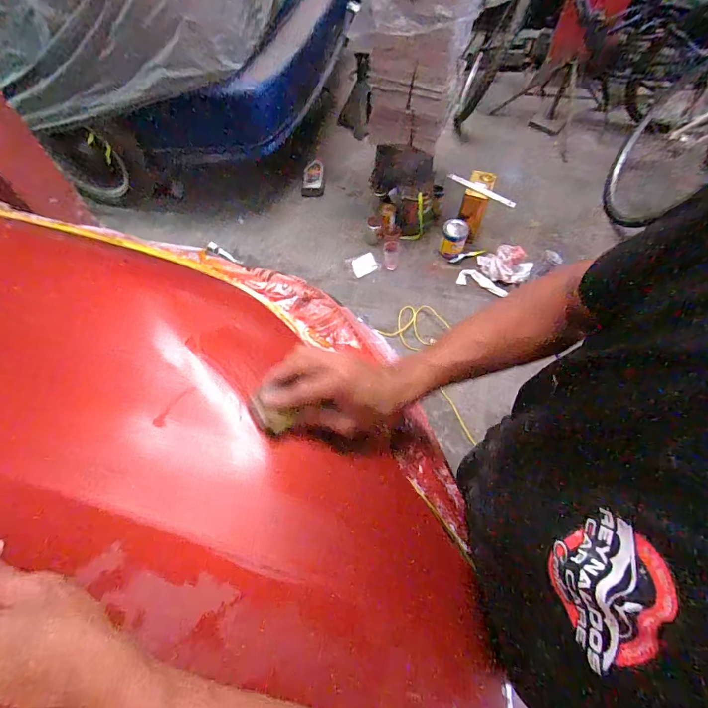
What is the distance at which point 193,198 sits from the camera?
1857 mm

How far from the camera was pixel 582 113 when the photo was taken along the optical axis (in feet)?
7.18

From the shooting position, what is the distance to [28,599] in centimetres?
25.3

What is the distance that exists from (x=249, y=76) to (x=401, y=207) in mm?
780

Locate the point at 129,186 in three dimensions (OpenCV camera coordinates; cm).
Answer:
(-98.1, -73.2, 172.3)

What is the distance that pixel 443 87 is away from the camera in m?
1.48

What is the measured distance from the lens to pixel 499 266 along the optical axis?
171.3 cm

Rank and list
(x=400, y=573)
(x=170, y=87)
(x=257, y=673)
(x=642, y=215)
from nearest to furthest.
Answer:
(x=257, y=673), (x=400, y=573), (x=170, y=87), (x=642, y=215)

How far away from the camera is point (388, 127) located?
171.8 centimetres

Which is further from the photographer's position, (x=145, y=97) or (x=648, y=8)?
(x=648, y=8)

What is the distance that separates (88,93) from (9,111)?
0.901 ft

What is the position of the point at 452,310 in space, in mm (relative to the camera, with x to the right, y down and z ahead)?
(424, -186, 1705)

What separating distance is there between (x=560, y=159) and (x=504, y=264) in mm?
968

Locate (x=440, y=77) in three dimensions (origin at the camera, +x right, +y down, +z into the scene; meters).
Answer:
(0.315, -1.009, 1.444)

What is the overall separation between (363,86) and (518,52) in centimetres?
116.9

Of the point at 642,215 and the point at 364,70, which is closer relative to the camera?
the point at 364,70

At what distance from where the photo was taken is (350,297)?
1745 millimetres

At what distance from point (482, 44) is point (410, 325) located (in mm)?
1535

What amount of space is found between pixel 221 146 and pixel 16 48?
0.72m

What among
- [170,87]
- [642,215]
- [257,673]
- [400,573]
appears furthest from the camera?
[642,215]

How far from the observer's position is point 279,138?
71.01 inches

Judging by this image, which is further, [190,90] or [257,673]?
[190,90]

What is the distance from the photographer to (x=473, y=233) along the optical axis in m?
1.75
